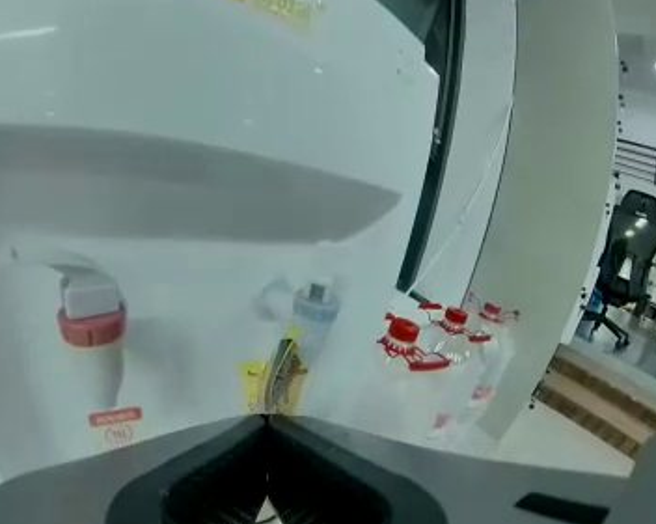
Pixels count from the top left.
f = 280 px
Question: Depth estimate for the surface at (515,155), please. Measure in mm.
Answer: Estimated at 1123 millimetres.

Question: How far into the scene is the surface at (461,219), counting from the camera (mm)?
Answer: I'd estimate 1282 millimetres.

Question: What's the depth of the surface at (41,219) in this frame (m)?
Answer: The depth is 0.098 metres.

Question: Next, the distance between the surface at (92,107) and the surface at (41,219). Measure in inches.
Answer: They're about 2.7 inches apart.

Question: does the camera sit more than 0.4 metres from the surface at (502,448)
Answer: Yes

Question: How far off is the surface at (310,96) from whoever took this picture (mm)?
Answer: The camera is 139 millimetres from the surface at (310,96).

